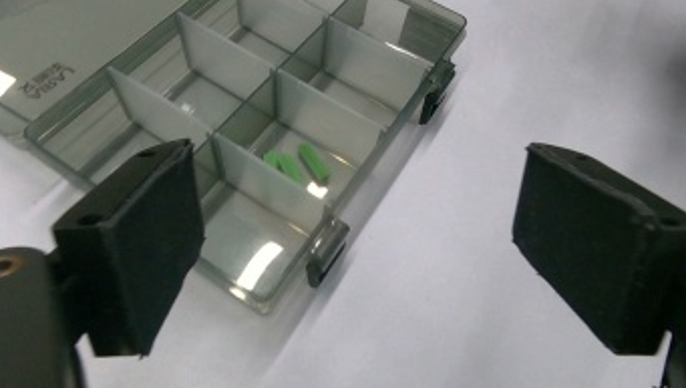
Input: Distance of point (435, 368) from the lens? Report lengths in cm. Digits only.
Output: 19.7
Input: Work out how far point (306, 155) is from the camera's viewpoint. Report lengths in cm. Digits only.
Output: 23.8
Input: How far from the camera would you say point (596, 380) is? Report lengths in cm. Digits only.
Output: 20.5
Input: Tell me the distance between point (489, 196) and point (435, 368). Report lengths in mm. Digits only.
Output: 101
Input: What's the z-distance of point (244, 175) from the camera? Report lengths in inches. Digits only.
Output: 8.2
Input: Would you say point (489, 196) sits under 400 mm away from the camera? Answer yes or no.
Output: Yes
